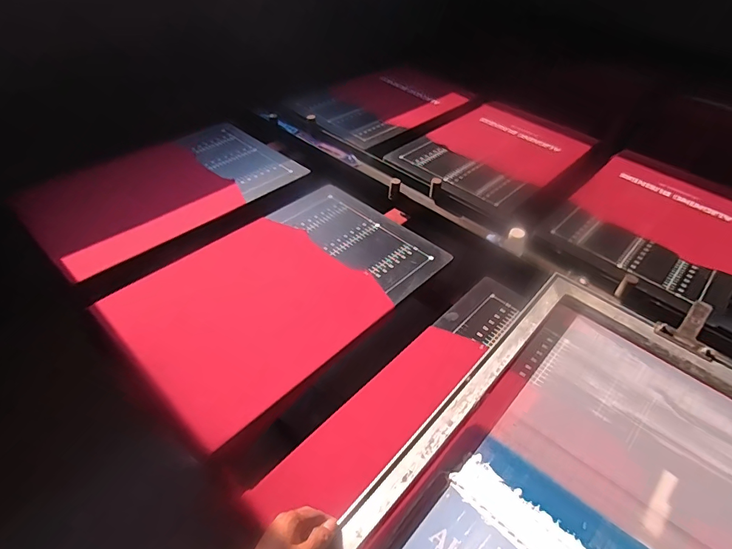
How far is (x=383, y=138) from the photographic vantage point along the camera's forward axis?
1.272 meters

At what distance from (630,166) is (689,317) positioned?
0.690 meters

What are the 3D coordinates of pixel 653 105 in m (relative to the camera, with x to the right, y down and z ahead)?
(1.066, -0.624, 1.543)

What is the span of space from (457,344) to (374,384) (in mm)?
168

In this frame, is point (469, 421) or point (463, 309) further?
point (463, 309)

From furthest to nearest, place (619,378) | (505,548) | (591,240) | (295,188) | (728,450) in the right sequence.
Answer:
1. (295,188)
2. (591,240)
3. (619,378)
4. (728,450)
5. (505,548)

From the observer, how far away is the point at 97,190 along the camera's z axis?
3.872 feet

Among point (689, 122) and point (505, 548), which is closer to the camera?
point (505, 548)

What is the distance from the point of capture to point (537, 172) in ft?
3.867

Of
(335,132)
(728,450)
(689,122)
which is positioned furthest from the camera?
(689,122)

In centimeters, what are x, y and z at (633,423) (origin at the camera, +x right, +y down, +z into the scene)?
(40.6, 22.6, 63.2)

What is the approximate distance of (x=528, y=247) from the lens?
3.040ft

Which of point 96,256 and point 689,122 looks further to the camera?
point 689,122

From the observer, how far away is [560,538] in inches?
19.34

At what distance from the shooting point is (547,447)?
564 millimetres

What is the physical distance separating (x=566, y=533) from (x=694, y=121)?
1.611 metres

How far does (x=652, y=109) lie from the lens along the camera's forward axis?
1.545 m

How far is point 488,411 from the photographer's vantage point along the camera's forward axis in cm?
60.4

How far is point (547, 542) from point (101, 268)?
0.867 m

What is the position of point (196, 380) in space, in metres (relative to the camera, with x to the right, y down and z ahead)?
(-0.280, 0.176, 0.723)

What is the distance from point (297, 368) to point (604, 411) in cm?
49.3

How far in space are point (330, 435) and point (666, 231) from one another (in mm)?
921

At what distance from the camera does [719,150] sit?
146.0 centimetres
